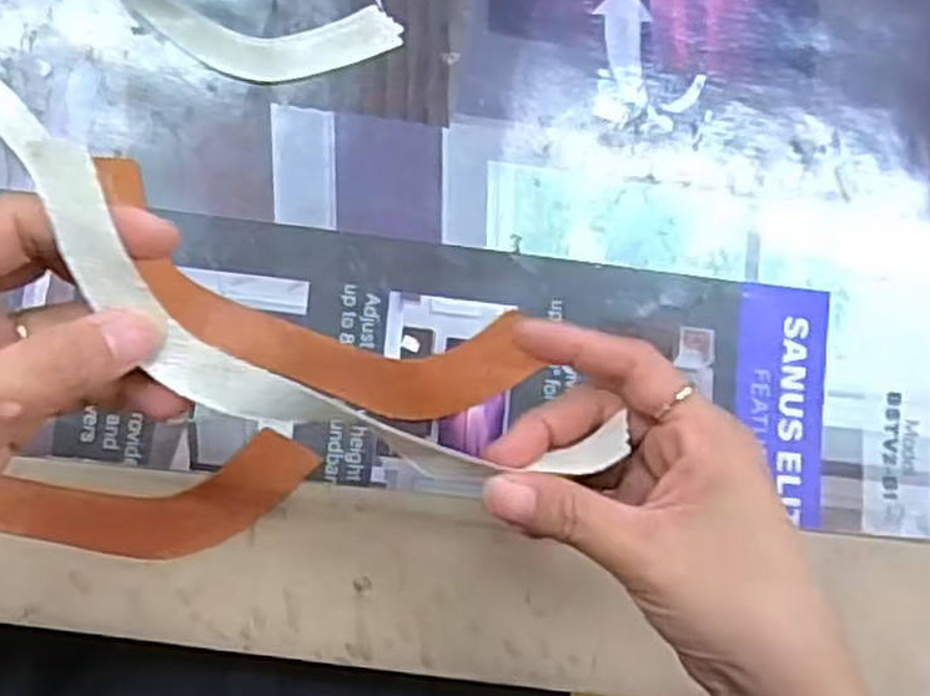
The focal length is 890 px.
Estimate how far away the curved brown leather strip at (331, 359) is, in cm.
36.6
